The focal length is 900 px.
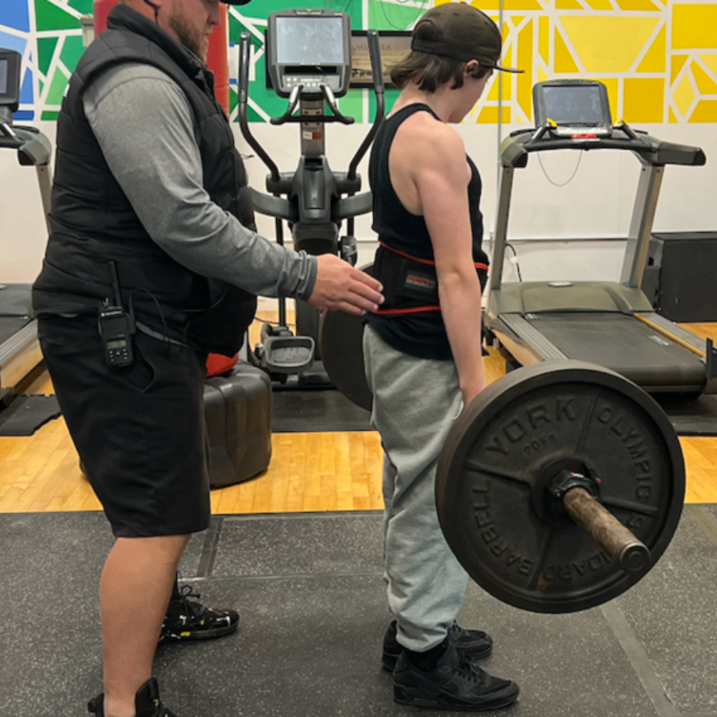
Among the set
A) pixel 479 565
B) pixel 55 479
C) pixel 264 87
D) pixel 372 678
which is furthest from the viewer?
pixel 264 87

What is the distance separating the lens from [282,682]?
7.05 ft

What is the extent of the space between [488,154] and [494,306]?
1.43 meters

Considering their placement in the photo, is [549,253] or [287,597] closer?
[287,597]

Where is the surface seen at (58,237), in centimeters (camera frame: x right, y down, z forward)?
(-58, -23, 172)

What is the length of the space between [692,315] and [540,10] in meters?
2.21

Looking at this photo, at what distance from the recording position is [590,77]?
19.8ft

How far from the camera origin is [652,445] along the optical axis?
159 centimetres

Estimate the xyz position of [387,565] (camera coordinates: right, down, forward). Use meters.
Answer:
(0.06, 0.46, 2.03)

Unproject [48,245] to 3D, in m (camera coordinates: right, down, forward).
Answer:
(-0.62, -0.23, 1.80)

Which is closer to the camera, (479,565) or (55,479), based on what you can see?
(479,565)

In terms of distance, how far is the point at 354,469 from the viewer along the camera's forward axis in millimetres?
3545

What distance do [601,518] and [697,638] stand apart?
1.18 meters

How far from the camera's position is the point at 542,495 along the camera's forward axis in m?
1.56

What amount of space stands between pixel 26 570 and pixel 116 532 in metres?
1.09

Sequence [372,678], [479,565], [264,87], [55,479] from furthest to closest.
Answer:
[264,87], [55,479], [372,678], [479,565]

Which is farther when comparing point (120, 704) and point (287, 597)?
point (287, 597)

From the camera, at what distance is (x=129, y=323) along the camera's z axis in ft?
5.50

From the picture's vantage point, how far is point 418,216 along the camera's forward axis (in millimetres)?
1803

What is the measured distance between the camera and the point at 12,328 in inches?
186

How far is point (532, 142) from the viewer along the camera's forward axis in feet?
15.3

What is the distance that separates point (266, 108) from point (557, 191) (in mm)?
2034

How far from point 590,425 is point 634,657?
97 centimetres
